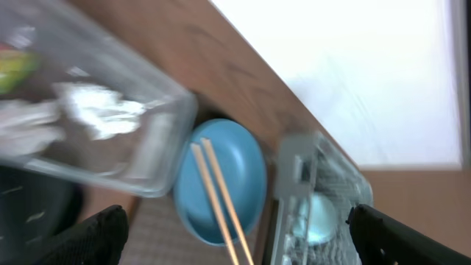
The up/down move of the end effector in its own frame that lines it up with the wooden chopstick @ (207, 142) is 12.7cm down.
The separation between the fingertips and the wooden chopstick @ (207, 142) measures 32.8cm.
